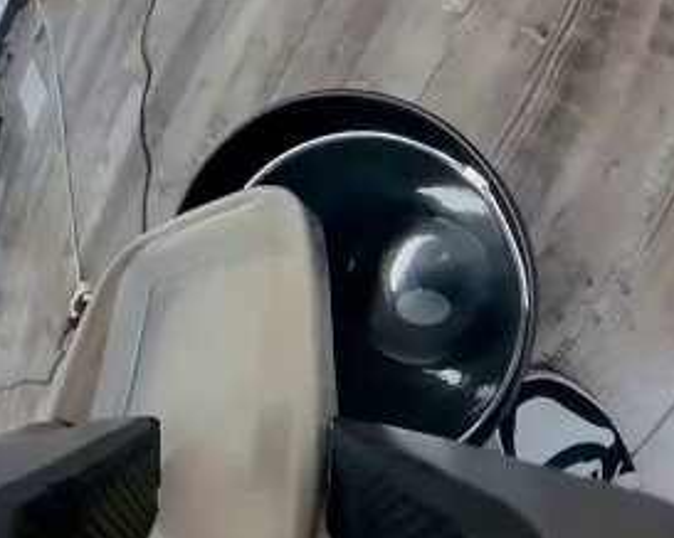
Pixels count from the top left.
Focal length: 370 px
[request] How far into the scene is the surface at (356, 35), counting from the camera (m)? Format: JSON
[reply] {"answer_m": 0.468}
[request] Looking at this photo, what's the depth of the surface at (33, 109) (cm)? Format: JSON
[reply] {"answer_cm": 98.0}
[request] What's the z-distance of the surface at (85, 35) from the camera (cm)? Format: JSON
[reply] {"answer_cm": 83.0}
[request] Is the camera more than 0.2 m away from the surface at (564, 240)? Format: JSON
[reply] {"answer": true}
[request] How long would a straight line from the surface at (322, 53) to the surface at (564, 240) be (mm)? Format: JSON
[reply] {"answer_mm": 384}
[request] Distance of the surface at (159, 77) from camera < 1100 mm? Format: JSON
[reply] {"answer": true}
